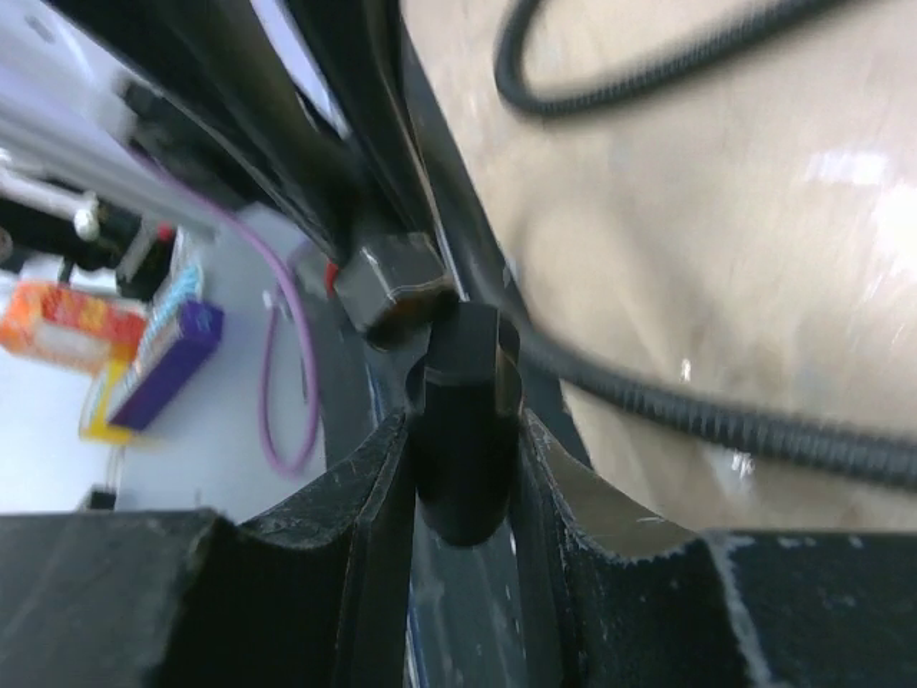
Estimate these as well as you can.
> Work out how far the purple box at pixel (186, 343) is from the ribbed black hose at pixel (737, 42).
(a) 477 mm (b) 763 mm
a
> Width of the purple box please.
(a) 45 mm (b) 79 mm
a
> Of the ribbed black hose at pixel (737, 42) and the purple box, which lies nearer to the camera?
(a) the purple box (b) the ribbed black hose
b
